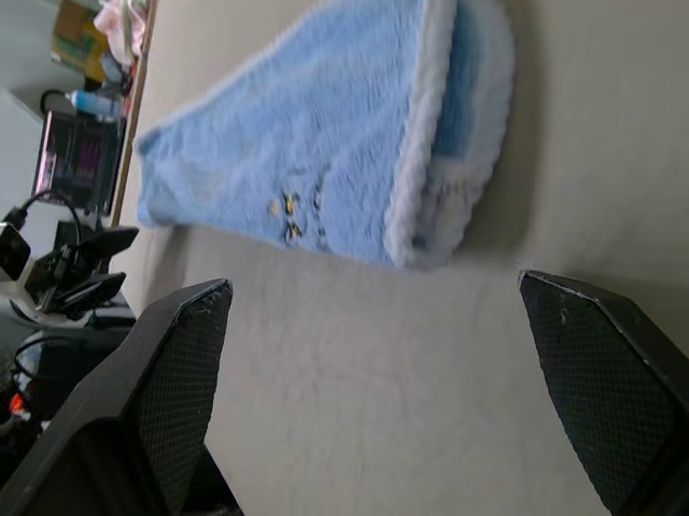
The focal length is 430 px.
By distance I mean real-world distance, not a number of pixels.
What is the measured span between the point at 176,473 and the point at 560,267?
93 mm

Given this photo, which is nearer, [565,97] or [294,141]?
[565,97]

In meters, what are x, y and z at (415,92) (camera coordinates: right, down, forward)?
(0.020, -0.043, 0.111)

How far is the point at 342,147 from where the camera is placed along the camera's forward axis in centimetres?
14.1

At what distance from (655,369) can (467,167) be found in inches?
2.62

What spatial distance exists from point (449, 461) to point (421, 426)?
14 mm

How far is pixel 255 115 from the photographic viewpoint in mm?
213

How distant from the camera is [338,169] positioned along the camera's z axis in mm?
136

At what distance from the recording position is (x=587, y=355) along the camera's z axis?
74mm

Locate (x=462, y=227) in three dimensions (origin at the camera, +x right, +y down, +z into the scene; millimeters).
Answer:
(34, -8, 116)

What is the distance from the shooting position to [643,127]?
9.3 centimetres

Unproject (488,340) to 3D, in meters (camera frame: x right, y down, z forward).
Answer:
(0.041, 0.023, 0.117)

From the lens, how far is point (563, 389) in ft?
0.27

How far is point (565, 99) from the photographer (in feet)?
0.35

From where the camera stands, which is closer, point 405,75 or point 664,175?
point 664,175

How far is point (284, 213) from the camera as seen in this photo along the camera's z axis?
0.17m

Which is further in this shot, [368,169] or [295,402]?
[295,402]

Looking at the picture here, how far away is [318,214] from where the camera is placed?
0.468ft

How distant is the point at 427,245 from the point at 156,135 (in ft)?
0.98

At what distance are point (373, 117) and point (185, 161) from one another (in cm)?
19.2

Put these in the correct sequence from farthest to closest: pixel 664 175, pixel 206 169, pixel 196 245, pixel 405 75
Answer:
pixel 196 245 > pixel 206 169 > pixel 405 75 > pixel 664 175

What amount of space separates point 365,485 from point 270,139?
0.15 m

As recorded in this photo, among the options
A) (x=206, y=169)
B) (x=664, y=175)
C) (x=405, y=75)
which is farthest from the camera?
(x=206, y=169)
